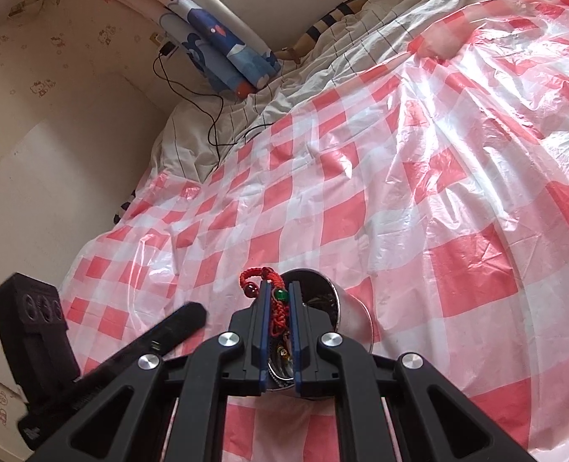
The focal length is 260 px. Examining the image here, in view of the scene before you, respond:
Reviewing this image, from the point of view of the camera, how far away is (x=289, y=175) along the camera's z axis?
0.407 metres

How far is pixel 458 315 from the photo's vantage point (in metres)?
0.129

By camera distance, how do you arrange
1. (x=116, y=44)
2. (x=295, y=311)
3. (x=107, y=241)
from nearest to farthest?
(x=295, y=311), (x=107, y=241), (x=116, y=44)

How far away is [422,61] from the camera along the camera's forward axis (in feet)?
1.054

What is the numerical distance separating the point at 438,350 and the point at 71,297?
62.4cm

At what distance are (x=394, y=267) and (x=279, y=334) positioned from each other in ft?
0.363

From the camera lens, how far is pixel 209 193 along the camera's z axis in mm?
627

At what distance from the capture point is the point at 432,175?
20.8 cm

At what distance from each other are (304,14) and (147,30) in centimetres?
69.4

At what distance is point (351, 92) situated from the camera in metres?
0.425

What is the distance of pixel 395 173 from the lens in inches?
9.45

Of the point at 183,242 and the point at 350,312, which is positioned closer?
the point at 350,312

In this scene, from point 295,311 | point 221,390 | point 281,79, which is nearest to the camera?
point 221,390

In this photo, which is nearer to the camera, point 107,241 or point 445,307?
point 445,307

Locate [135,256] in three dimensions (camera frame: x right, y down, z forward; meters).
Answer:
(-0.314, 0.055, 0.479)

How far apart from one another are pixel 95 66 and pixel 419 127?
1.393 m

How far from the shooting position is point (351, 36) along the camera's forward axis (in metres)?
0.543

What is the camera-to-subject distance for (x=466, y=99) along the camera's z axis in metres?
0.208

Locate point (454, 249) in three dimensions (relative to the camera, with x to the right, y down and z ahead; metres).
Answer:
(0.123, 0.014, 0.157)

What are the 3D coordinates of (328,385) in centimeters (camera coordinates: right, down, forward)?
(1.3, 4.6, 6.7)

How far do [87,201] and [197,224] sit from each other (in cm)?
54.8

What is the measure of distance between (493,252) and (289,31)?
3.180ft
